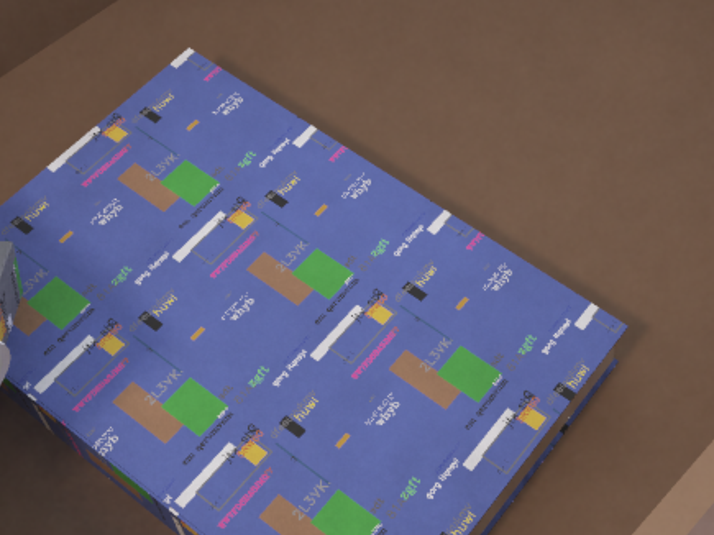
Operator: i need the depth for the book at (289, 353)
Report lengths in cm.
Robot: Roughly 47.9 cm
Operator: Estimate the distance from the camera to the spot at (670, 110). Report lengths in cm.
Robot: Roughly 57.1 cm
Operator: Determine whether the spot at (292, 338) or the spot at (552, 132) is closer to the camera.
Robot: The spot at (292, 338)
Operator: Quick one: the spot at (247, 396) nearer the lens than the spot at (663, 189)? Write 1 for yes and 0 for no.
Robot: 1
